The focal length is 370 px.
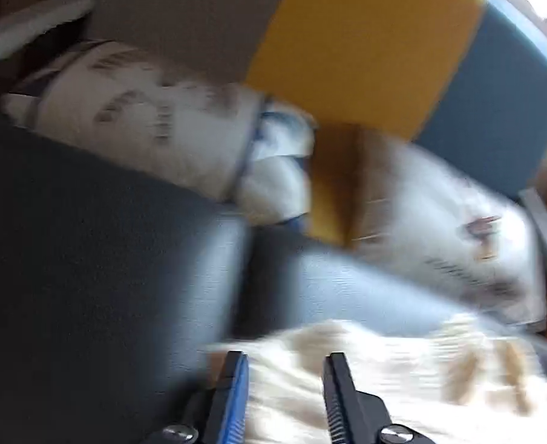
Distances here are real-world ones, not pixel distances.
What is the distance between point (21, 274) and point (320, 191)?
0.562m

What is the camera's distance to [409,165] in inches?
26.24

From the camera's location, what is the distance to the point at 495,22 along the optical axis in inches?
25.08

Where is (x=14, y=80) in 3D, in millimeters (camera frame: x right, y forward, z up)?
(-377, 420, 219)

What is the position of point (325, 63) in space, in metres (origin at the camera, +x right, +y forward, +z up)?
(0.100, 0.692, 0.320)

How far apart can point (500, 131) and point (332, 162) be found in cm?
43.6

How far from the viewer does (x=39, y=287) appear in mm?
178

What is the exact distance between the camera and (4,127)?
24.1cm

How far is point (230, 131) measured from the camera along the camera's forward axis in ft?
1.700

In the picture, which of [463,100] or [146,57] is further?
[463,100]

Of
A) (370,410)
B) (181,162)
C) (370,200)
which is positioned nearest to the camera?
(370,410)

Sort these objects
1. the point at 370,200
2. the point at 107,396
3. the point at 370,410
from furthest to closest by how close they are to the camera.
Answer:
the point at 370,200 → the point at 107,396 → the point at 370,410

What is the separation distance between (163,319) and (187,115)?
14.41 inches

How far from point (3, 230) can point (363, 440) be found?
0.228 metres

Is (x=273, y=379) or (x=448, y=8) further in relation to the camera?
(x=448, y=8)

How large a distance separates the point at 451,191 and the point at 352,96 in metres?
0.276

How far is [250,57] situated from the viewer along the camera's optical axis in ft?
2.239

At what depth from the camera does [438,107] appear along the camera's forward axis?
2.429ft

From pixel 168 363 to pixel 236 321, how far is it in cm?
5.4

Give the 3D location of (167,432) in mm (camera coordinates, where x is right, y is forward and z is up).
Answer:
(-26, 77, -51)

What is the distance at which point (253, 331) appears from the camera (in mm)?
223

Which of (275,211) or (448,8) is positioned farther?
(448,8)

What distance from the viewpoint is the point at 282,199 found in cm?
52.1
